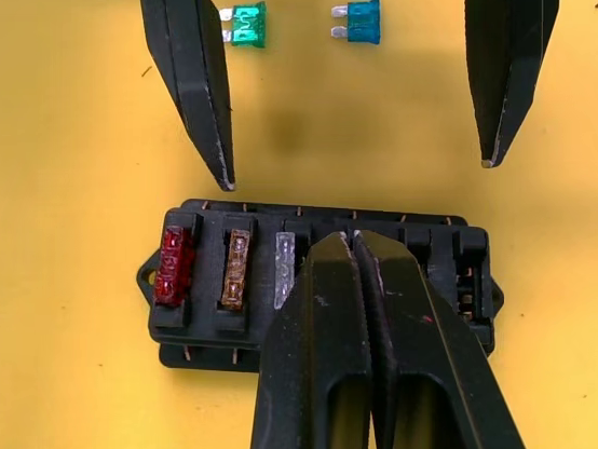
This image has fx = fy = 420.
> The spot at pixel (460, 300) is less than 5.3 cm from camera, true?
No.
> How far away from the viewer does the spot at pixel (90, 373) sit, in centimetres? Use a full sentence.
Along the camera's viewing axis, the spot at pixel (90, 373) is 12.8 cm out.
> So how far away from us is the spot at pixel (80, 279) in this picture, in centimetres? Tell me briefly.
The spot at pixel (80, 279) sits 13.4 cm from the camera.
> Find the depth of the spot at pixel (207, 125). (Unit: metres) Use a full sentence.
The z-distance from the camera to the spot at pixel (207, 125) is 0.107 m.
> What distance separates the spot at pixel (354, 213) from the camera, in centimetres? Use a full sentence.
The spot at pixel (354, 213) has a depth from the camera of 13.3 cm.
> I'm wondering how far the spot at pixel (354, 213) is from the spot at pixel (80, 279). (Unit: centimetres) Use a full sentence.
The actual distance between the spot at pixel (80, 279) and the spot at pixel (354, 213) is close to 8.9 cm.
